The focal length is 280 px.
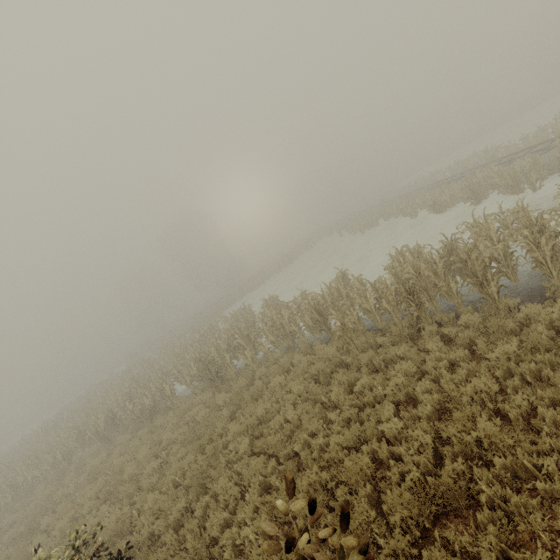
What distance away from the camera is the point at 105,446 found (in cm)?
1527

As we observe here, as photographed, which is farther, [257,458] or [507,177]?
[507,177]

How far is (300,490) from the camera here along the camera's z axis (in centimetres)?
533

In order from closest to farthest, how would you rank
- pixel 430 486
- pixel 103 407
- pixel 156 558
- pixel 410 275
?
pixel 430 486, pixel 156 558, pixel 410 275, pixel 103 407

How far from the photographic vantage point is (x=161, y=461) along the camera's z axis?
9977mm

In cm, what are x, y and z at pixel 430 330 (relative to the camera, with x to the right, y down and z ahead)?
(418, 140, 780)

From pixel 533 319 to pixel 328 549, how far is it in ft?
20.8

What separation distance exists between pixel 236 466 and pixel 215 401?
493 cm

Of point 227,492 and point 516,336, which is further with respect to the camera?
point 227,492

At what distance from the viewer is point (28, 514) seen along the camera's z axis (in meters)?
13.2

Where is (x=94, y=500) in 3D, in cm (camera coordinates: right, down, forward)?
(-702, 838, 1062)

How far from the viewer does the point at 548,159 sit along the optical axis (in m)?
14.9

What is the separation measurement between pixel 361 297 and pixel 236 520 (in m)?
7.38

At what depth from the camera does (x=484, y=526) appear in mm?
3789

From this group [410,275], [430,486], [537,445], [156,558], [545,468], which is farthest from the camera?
[410,275]

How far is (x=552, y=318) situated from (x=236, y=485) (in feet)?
27.4

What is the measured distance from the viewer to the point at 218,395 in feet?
40.0

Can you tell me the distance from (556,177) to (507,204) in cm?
216

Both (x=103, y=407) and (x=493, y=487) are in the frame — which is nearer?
(x=493, y=487)
